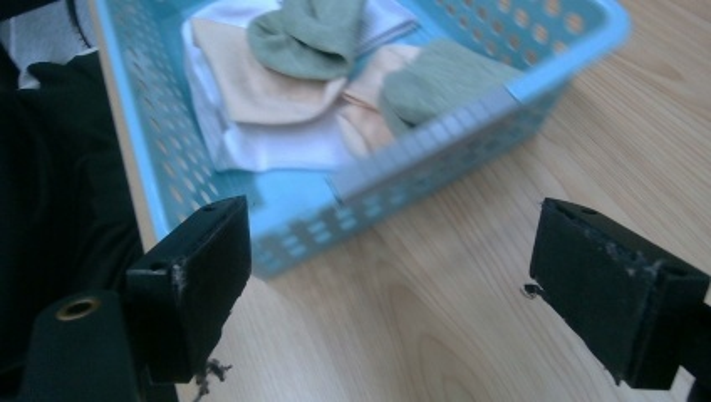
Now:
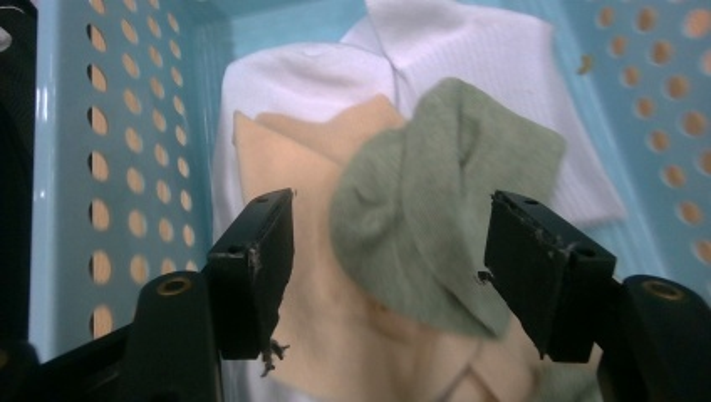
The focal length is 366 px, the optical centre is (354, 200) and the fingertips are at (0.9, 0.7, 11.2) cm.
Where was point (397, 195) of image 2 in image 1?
[283, 29]
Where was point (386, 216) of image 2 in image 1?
[280, 37]
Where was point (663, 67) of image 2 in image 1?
out of view
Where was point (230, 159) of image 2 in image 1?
[194, 58]
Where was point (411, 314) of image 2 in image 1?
[306, 77]
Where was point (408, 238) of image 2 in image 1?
[294, 42]
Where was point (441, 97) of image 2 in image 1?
out of view
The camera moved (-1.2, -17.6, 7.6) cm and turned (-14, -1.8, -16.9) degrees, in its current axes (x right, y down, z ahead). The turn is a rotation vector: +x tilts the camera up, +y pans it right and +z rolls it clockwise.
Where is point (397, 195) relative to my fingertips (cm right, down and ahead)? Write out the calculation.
In image 1: (283, 29)
Lens distortion: small
With the camera's turn undone = (283, 29) rotated by (14, 1.8, 16.9) degrees = (360, -110)
Disparity in y = -110 - 195 = -305 px
Pixels from centre = -110 - 200 = -310 px
Depth = (focal length * move down - pixels from centre * move ahead) / disparity = (366 * (-17.6) - (-310) * 7.6) / (-305) = (-6441.6 - (-2356)) / (-305) = -4085.6 / (-305) = 13.4 cm
Right of the camera = (x - centre x) * depth / focal length = (397 - 354) * 13.4 / 366 = 1.6 cm
Down from the camera = (y - centre y) * depth / focal length = (195 - 200) * 13.4 / 366 = -0.2 cm
From the fingertips = (right, down, depth) - fingertips = (1.6, -0.2, 13.4) - (0.9, 0.7, 11.2) = (0.7, -0.9, 2.2) cm
If I closed now, would that point be between the fingertips? no
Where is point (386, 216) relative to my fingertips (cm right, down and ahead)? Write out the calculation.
In image 1: (280, 37)
Lens distortion: small
With the camera's turn undone = (280, 37) rotated by (14, 1.8, 16.9) degrees = (354, -100)
Disparity in y = -100 - 216 = -316 px
Pixels from centre = -100 - 200 = -300 px
Depth = (focal length * move down - pixels from centre * move ahead) / disparity = (366 * (-17.6) - (-300) * 7.6) / (-316) = (-6441.6 - (-2280)) / (-316) = -4161.6 / (-316) = 13.2 cm
Right of the camera = (x - centre x) * depth / focal length = (386 - 354) * 13.2 / 366 = 1.2 cm
Down from the camera = (y - centre y) * depth / focal length = (216 - 200) * 13.2 / 366 = 0.6 cm
From the fingertips = (right, down, depth) - fingertips = (1.2, 0.6, 13.2) - (0.9, 0.7, 11.2) = (0.3, -0.1, 2.0) cm
If I closed now, would that point be between the fingertips? no
